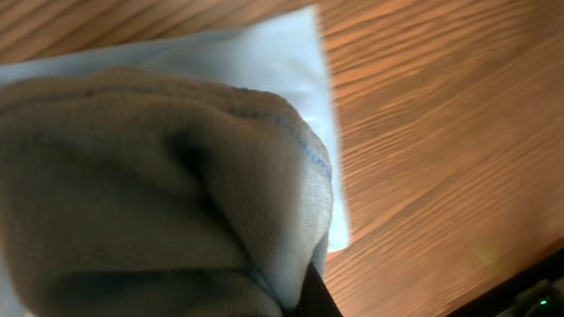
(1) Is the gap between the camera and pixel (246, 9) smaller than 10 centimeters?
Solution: no
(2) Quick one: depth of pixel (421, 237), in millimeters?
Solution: about 296 millimeters
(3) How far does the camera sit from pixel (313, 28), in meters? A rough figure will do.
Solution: about 0.19 meters
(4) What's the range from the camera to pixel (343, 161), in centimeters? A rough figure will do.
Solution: about 24 centimeters
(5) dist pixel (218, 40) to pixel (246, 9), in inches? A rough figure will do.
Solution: about 1 inch
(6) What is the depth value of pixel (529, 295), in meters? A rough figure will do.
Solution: about 0.35 meters
